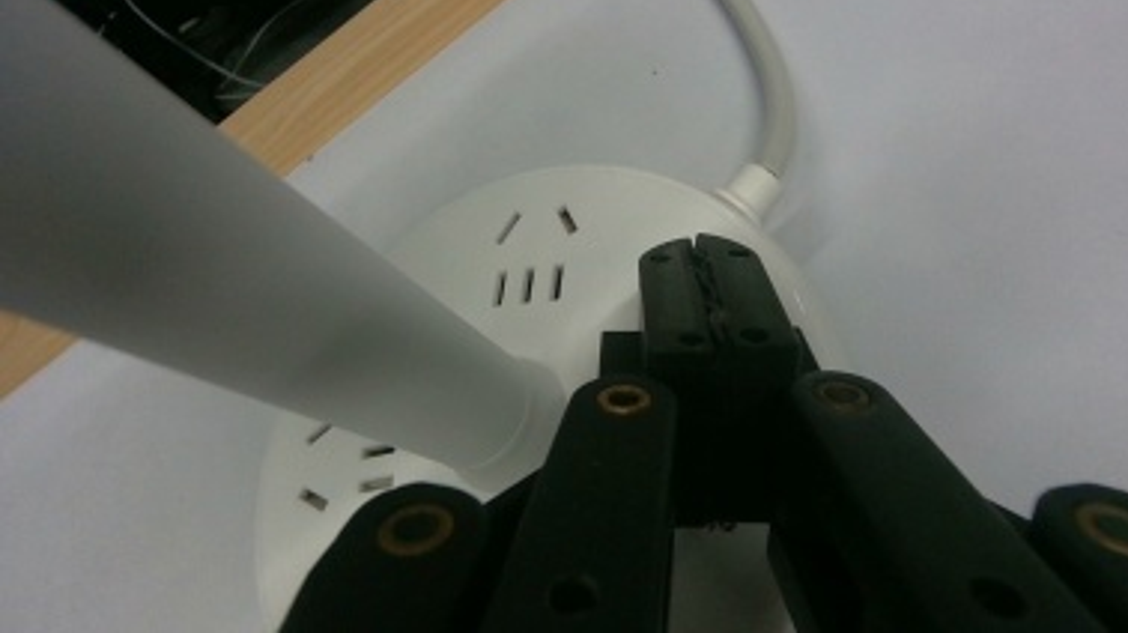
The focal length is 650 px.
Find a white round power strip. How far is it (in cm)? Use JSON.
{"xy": [523, 252], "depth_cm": 13.3}
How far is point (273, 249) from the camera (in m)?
0.06
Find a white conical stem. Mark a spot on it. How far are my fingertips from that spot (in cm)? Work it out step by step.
Where the fingertips would meet: pixel (688, 318), depth ≈ 11.4 cm
White conical stem: pixel (168, 252), depth ≈ 5.6 cm
Forward = object depth − fingertip depth = 5.6 − 11.4 = -5.8 cm
Right of the fingertips ≈ -5.0 cm
Down from the fingertips ≈ -0.9 cm
Total distance = √(forward² + right² + down²) = √((-5.8)² + (-5.0)² + (-0.9)²) = 7.7 cm
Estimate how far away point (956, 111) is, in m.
0.15
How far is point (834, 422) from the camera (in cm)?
6.6
